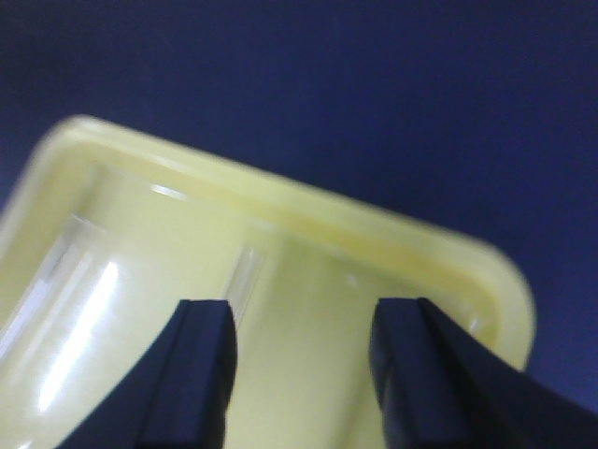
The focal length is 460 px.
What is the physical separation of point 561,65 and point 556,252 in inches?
4.57

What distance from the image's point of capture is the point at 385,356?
94 millimetres

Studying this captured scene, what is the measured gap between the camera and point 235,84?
13.62 inches

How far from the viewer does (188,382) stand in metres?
0.078

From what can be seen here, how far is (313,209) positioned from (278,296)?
6.1cm

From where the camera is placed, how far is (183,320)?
0.095m

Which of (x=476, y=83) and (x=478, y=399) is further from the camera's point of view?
(x=476, y=83)

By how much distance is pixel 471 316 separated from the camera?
0.244 m

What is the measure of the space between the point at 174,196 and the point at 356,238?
5.59 inches

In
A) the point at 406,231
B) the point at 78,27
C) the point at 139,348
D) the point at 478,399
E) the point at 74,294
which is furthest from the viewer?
the point at 78,27

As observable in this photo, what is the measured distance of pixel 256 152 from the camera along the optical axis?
0.320 m

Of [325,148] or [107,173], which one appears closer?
[325,148]

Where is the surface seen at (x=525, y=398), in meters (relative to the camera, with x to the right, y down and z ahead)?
(0.034, 0.028, 0.069)

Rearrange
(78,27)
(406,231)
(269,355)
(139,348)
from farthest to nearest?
1. (78,27)
2. (139,348)
3. (269,355)
4. (406,231)

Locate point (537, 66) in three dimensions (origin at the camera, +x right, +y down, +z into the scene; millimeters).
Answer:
(146, -87, 284)

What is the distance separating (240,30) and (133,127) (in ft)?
0.371

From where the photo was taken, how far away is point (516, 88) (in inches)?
11.18

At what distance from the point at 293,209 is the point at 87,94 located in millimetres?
234

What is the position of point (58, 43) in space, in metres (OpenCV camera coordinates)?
(-0.218, -0.150, 0.421)

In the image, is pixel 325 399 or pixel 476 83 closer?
pixel 325 399

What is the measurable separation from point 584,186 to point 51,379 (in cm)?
34.8

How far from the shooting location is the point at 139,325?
0.304 meters

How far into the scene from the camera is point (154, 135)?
13.86 inches
